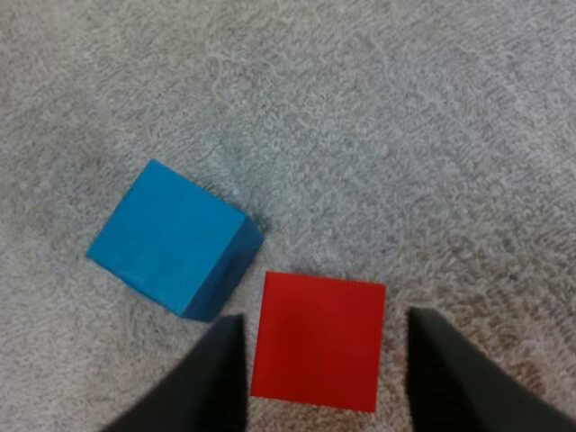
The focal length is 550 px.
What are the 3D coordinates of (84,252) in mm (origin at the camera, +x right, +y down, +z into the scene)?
(-81, 11, 213)

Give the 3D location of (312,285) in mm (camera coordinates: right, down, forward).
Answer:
(6, 19, 165)

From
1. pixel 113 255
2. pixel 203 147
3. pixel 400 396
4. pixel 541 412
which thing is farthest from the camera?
pixel 203 147

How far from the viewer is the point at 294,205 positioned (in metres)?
0.211

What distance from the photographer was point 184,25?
22.9 cm

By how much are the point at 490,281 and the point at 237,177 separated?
10.2cm

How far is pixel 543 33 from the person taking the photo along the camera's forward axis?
217 millimetres

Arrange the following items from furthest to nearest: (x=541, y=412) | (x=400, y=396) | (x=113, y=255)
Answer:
(x=400, y=396) > (x=113, y=255) > (x=541, y=412)

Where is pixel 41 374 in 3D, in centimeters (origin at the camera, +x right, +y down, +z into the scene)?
(-9.4, 5.6, 20.5)

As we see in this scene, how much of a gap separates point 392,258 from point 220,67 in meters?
0.103

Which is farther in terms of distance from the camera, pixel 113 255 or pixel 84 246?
pixel 84 246

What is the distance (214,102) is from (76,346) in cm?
10.8

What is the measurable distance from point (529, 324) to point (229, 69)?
150 millimetres

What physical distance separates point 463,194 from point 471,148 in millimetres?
19

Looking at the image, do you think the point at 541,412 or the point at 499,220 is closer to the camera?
the point at 541,412

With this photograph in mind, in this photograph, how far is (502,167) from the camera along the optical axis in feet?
0.681

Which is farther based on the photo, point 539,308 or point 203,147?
point 203,147

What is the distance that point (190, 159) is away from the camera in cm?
21.8

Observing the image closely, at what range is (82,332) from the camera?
0.680 ft

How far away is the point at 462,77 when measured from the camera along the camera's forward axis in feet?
0.707

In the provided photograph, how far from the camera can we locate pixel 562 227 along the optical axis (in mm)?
202

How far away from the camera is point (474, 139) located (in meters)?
0.211

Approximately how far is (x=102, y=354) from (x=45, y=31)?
137 mm
